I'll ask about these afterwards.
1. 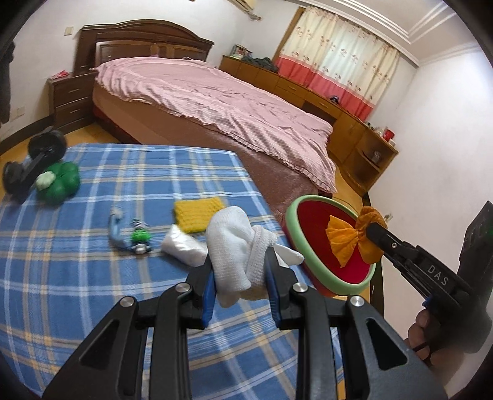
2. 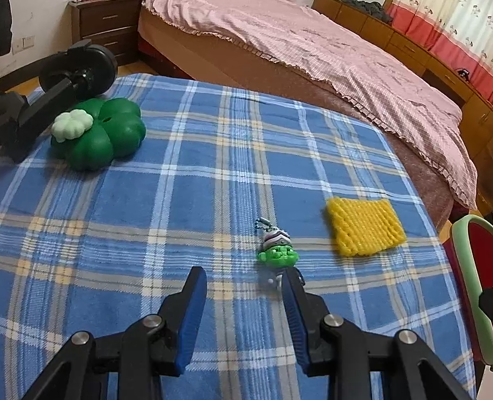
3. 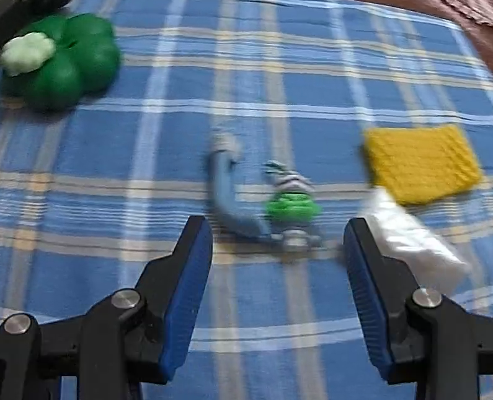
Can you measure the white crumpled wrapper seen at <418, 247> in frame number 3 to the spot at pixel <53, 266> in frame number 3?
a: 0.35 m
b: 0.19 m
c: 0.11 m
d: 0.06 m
b
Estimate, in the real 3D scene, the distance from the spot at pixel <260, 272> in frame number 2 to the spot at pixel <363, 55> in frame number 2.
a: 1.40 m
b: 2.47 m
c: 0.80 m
a
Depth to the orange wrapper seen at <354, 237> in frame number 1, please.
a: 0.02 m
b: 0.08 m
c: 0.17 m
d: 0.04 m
c
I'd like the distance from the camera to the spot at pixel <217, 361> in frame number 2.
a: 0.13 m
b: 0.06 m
a
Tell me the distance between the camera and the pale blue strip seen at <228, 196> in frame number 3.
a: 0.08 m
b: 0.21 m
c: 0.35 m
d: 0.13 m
b
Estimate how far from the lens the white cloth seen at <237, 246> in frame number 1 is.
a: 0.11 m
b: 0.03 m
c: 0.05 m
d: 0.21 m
a
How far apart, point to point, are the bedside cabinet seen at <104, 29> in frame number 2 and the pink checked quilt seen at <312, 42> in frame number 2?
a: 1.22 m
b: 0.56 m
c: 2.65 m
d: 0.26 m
a
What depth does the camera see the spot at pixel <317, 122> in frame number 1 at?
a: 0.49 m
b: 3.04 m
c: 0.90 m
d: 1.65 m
d
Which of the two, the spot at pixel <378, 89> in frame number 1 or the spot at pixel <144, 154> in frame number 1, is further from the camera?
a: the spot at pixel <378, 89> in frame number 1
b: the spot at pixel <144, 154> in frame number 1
a
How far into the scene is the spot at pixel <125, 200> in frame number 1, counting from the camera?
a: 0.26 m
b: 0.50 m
a
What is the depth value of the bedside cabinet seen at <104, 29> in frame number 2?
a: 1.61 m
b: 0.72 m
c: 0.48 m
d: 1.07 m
d
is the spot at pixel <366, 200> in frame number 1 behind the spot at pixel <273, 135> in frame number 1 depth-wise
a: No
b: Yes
b
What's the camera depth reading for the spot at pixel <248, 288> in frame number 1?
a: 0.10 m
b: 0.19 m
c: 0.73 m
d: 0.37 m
a
